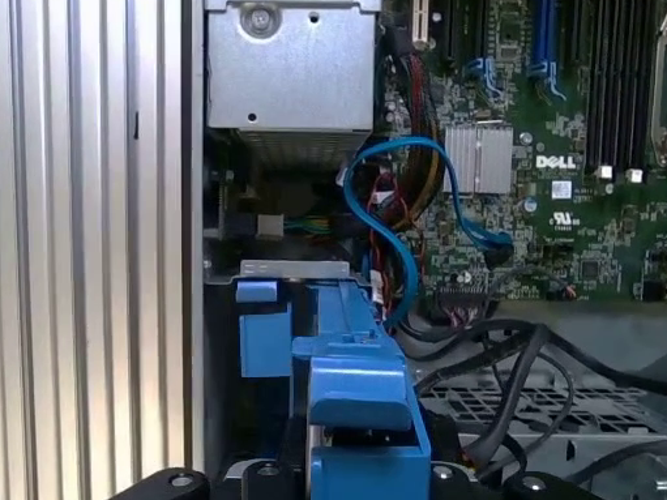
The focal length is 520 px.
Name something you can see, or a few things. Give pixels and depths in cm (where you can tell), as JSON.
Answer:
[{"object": "blue caddy handle", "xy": [366, 444], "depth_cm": 10.1}, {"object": "blue wire", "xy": [407, 263]}]

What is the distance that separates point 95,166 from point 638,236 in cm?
37.1

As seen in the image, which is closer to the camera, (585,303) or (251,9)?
(251,9)

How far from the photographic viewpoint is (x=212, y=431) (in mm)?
236

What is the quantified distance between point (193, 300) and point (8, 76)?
25.8 cm

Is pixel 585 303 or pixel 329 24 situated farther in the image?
pixel 585 303

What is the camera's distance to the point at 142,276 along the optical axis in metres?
0.349

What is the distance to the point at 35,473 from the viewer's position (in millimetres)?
345

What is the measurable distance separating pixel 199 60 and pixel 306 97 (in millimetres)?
41

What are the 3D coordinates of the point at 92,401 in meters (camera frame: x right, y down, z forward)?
(-0.170, 0.107, 0.348)

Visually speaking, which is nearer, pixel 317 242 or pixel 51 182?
pixel 317 242

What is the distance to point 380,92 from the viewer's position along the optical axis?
312 millimetres

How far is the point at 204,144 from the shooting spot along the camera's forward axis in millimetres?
196

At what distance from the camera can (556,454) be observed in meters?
0.277

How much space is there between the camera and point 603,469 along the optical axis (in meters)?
0.260

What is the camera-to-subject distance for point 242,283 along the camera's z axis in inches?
8.07

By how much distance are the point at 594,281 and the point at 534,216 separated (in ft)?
0.204

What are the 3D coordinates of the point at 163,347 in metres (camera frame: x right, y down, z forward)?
(-0.119, 0.068, 0.351)
